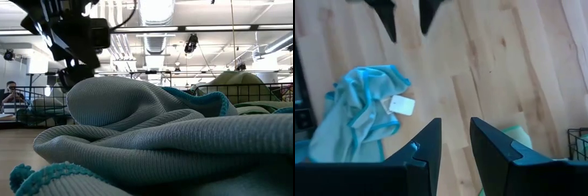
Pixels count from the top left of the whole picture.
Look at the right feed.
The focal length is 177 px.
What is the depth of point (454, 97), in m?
0.38
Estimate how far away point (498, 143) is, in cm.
7.2
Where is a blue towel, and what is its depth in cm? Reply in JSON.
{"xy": [357, 120], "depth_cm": 34.5}
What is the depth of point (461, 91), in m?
0.38
